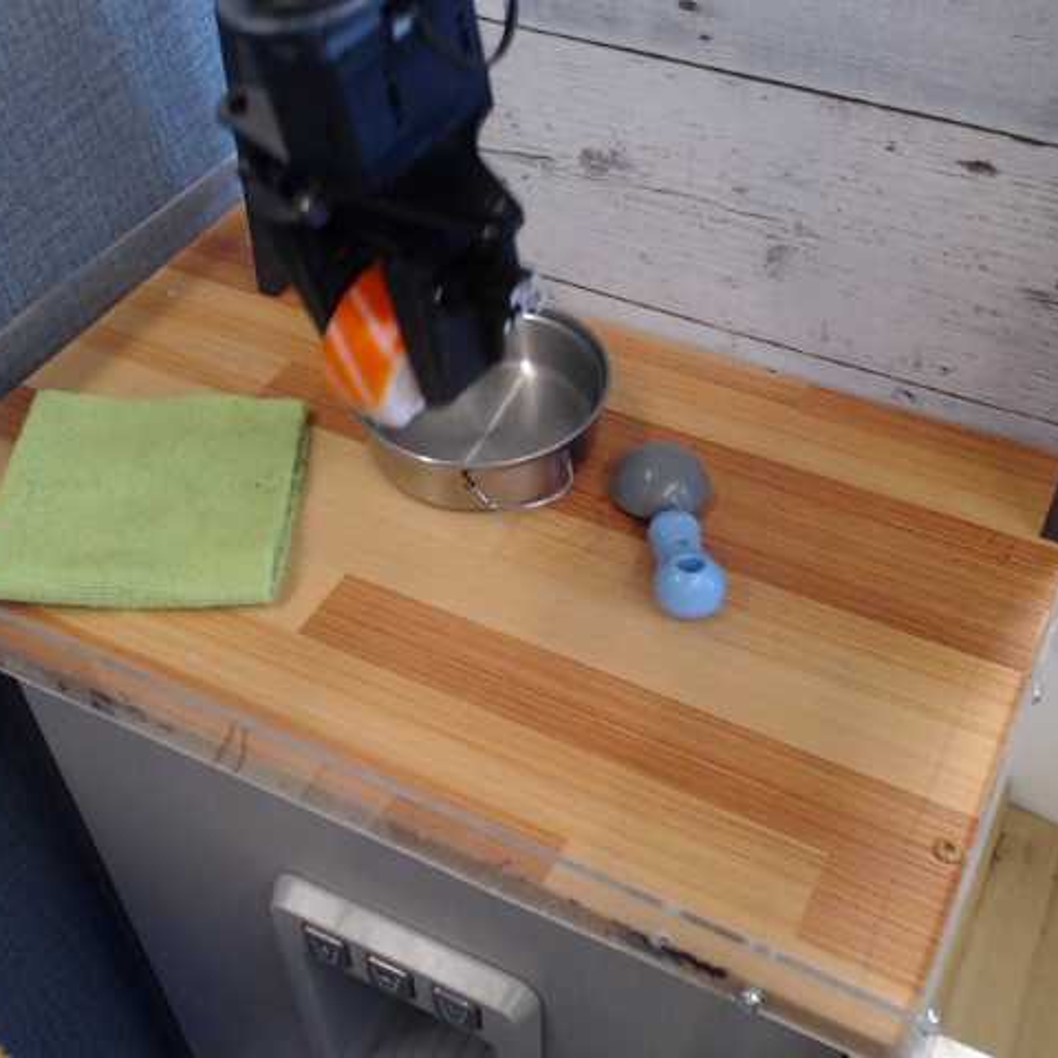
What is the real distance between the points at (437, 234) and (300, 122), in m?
0.04
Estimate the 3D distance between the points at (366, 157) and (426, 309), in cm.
3.8
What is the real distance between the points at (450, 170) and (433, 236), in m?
0.02
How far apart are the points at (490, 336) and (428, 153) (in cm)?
5.5
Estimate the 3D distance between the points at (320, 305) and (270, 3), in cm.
9.5
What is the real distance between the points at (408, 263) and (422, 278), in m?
0.005
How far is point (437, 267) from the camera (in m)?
0.32
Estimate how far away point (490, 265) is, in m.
0.32
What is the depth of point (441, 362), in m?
0.34
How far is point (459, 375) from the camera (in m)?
0.35
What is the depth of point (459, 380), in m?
0.35
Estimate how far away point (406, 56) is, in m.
0.30
